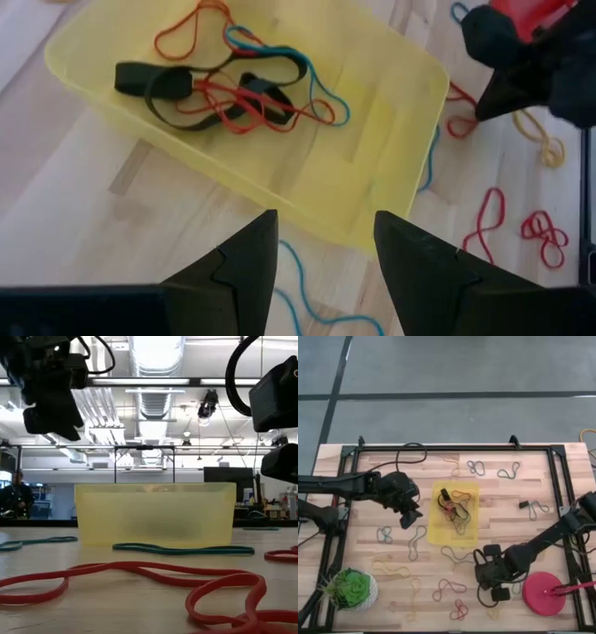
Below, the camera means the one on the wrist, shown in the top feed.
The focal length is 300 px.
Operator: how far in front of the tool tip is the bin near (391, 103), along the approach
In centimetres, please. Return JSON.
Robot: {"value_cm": 23.5}
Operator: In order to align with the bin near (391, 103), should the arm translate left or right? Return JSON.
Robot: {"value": "right"}
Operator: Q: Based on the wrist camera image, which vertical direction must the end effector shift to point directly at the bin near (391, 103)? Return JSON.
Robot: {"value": "up"}
